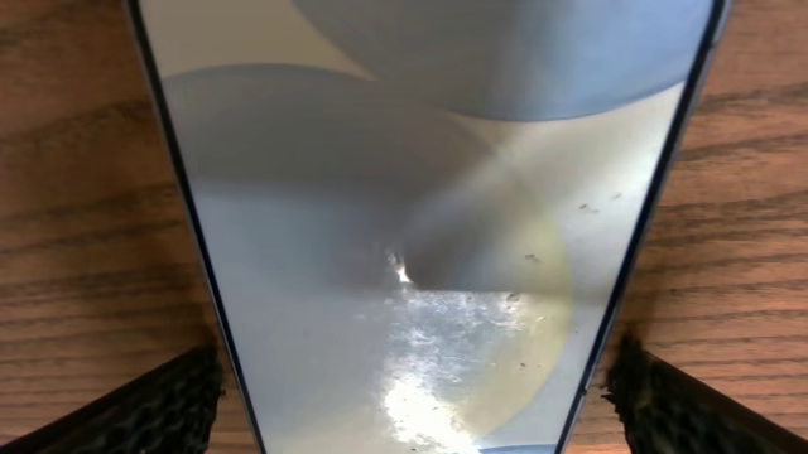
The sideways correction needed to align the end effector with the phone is 0.004 m to the right.
